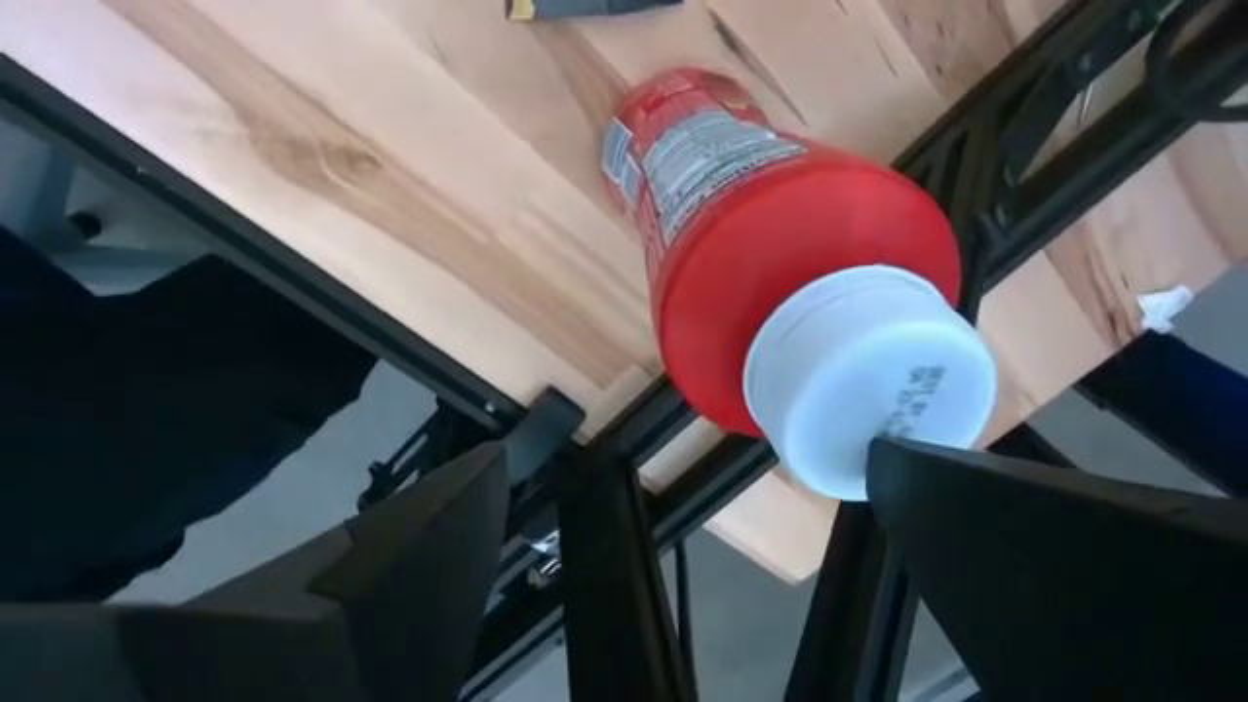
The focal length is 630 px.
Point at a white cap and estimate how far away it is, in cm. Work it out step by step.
Pixel: (868, 361)
Edge pixels: (763, 429), (966, 324)
Size in pixels = √((966 − 763)² + (429 − 324)²) = 229 px
Actual size ≈ 3.7 cm
Depth = focal length × actual size / size in pixels = 630 × 3.7 / 229 = 10.2 cm
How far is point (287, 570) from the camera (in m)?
0.066
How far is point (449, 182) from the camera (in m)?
0.254
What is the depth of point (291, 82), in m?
0.229
